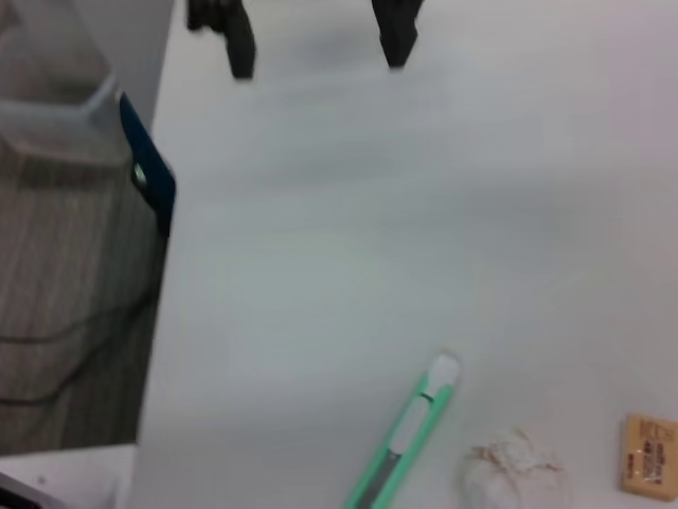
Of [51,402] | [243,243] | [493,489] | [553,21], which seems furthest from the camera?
[51,402]

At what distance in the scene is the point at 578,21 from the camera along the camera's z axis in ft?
1.51

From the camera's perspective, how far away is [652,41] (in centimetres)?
43.8

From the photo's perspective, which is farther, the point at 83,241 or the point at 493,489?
the point at 83,241

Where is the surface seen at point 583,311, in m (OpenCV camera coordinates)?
(0.121, 0.028, 0.329)

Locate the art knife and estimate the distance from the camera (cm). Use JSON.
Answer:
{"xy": [408, 435], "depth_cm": 29.4}

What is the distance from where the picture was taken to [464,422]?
0.30 m

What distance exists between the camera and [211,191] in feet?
1.36

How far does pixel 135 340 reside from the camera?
1205mm

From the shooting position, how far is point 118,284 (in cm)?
128.5

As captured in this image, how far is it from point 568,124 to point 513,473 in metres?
0.22

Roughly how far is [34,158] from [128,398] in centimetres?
71.1

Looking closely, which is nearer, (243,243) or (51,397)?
(243,243)

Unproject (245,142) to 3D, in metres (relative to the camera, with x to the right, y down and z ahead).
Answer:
(-0.069, -0.077, 0.437)

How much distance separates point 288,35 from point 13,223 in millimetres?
1158

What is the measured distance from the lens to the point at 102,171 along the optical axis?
1474 mm

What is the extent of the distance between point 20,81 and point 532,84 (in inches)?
54.89

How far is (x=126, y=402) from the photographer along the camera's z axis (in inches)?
44.85
